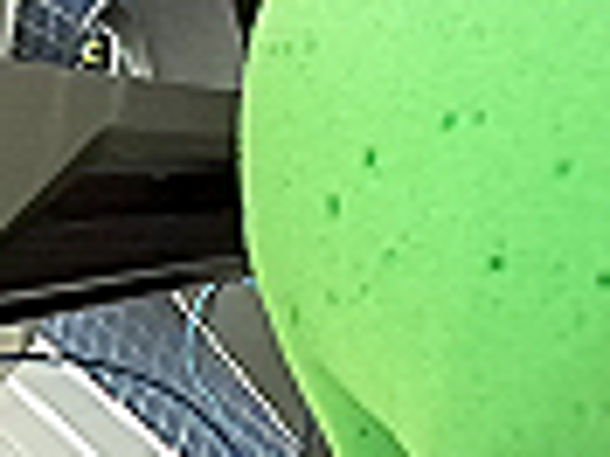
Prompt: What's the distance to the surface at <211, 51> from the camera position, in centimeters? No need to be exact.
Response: Somewhere near 59 centimeters.

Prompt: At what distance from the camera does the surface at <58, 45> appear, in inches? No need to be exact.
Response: Estimated at 46 inches.

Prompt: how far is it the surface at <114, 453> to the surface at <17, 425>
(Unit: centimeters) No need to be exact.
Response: Roughly 18 centimeters.

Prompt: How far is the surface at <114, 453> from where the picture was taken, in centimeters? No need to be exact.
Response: 119 centimeters.

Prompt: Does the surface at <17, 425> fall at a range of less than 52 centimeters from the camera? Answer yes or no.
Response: no

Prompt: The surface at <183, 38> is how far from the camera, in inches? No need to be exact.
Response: 24 inches or so.

